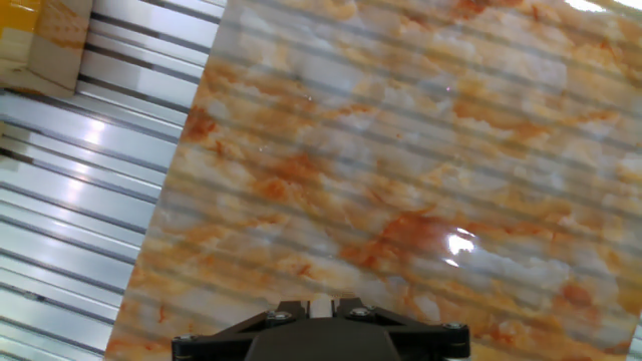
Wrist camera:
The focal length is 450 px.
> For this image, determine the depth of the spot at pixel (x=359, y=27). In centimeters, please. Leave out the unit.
57.2
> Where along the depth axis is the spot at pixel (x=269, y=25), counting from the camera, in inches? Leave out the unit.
22.6
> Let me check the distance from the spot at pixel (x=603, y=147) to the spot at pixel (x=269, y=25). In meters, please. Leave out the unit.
0.442
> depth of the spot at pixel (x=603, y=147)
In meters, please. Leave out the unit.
0.561
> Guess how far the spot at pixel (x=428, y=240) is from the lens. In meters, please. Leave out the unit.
0.562
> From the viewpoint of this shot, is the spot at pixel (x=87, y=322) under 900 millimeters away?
yes
